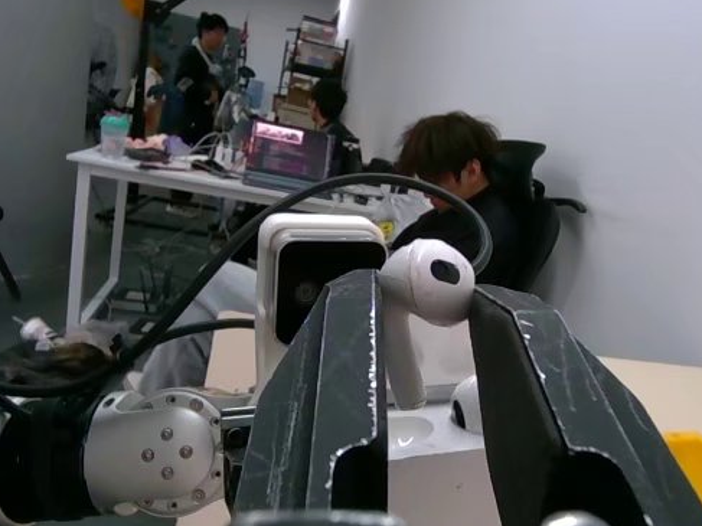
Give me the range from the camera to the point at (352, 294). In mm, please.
~83 millimeters
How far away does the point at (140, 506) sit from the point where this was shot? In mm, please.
~259 millimeters
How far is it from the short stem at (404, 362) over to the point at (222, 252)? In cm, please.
~15.1 centimeters
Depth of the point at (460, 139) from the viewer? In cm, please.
~135.6 centimeters
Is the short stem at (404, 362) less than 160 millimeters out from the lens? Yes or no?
yes
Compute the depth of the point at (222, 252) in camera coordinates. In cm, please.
~24.6 centimeters
